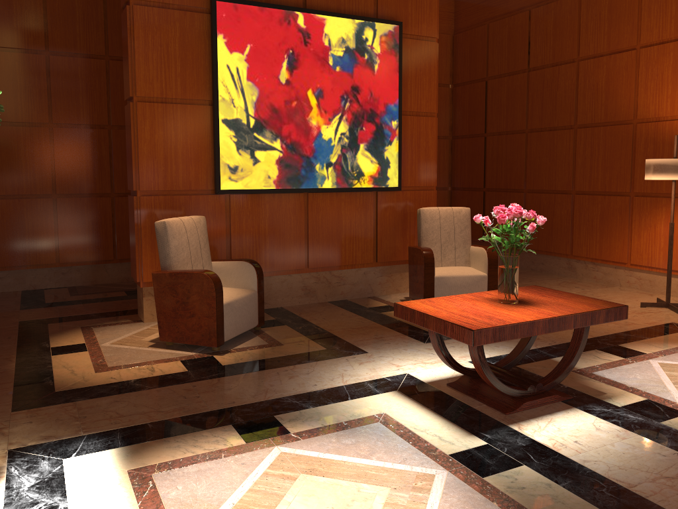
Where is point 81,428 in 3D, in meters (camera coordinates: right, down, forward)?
(-1.33, 1.02, 3.04)

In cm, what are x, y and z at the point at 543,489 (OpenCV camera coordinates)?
(85, 107, 244)

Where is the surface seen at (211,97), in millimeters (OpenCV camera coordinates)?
(-1146, -1203, 5276)

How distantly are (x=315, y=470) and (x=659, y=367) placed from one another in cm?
265

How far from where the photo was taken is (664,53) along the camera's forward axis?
20.1ft

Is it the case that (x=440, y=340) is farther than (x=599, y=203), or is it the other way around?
(x=599, y=203)

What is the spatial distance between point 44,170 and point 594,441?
6192mm

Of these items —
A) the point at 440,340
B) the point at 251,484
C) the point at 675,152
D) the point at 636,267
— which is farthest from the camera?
the point at 636,267

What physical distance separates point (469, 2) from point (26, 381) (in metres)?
7.77

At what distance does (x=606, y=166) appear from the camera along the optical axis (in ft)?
22.3

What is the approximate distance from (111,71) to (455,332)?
18.4 feet

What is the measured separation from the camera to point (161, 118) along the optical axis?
5094 millimetres

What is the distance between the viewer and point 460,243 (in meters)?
5.95

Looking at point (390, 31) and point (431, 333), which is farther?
point (390, 31)

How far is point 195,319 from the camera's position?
434cm

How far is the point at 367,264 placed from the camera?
621 cm

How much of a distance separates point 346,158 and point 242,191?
1.14 m

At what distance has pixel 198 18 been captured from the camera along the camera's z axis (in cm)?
517

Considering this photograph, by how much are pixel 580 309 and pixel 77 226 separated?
568 cm

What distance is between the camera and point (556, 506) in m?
2.31

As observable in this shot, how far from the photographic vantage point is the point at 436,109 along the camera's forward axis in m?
6.45

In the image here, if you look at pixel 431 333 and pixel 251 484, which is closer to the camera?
pixel 251 484

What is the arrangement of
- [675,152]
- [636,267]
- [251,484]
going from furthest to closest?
[636,267]
[675,152]
[251,484]
